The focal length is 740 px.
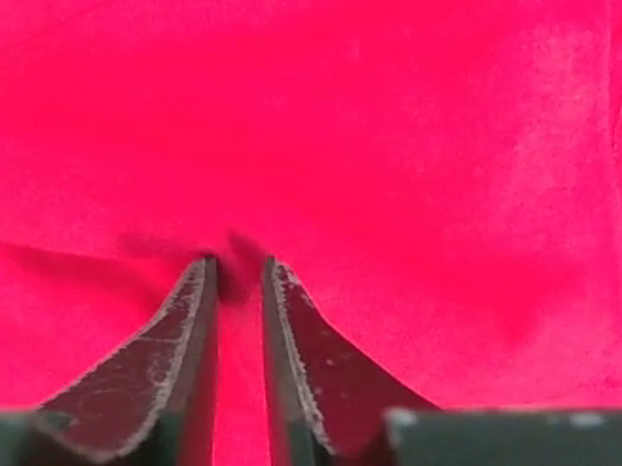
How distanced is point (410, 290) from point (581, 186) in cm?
5.4

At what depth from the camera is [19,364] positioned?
0.579 feet

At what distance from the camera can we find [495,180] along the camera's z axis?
199mm

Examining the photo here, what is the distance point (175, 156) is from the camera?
0.591 ft

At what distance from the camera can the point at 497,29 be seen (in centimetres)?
19.4

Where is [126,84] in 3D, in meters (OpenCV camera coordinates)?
(-0.044, -0.035, 0.172)

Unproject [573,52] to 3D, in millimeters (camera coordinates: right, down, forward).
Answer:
(70, -48, 200)

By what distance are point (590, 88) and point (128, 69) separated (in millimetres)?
122

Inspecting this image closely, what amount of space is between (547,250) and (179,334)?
0.13m

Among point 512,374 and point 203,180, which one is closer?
point 203,180

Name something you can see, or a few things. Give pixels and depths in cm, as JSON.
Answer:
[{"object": "red cloth", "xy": [215, 4], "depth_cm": 17.1}]

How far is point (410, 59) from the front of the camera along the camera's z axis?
0.19 meters

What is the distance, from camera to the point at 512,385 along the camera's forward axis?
20.8cm

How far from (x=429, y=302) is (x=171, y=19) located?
0.324 feet

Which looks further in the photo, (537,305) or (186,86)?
(537,305)

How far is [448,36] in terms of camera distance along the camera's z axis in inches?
7.52

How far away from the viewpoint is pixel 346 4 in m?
0.18
